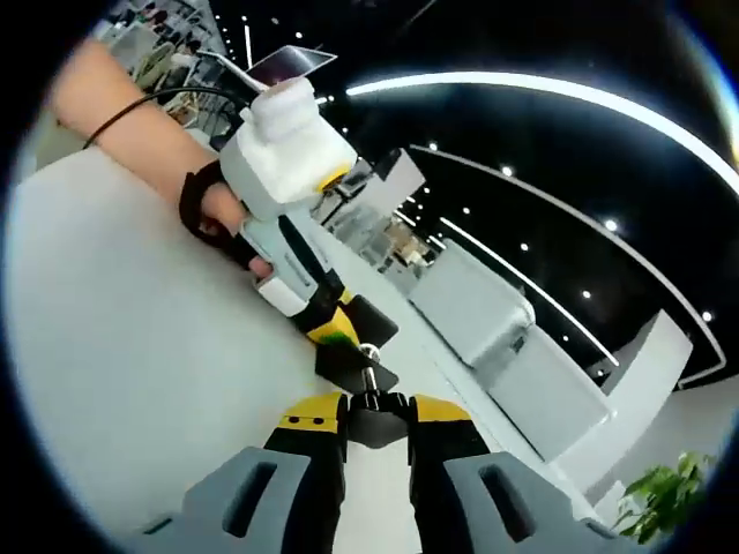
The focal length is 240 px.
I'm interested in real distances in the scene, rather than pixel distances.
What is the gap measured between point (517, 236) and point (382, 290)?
14.647 ft

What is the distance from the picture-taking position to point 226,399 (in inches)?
3.25

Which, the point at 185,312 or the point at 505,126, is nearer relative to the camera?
the point at 185,312

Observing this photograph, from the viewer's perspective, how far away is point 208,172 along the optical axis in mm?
116

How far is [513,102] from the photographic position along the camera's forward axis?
75.75 inches

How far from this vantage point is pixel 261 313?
0.159 meters

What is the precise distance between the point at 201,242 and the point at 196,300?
6.7cm

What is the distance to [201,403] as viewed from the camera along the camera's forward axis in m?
0.070

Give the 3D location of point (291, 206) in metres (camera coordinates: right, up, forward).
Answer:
(-0.058, 0.047, 0.146)

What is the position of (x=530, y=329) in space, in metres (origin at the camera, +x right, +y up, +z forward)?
(0.443, -0.152, 0.614)

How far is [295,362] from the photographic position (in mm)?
146

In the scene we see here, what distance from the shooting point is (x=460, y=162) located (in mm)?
3788

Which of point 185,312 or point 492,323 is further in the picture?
point 492,323

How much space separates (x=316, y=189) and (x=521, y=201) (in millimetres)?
4247

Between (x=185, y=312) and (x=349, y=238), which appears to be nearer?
(x=185, y=312)

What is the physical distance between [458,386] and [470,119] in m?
3.552

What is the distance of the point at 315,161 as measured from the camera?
0.117m

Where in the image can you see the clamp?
(353,346)
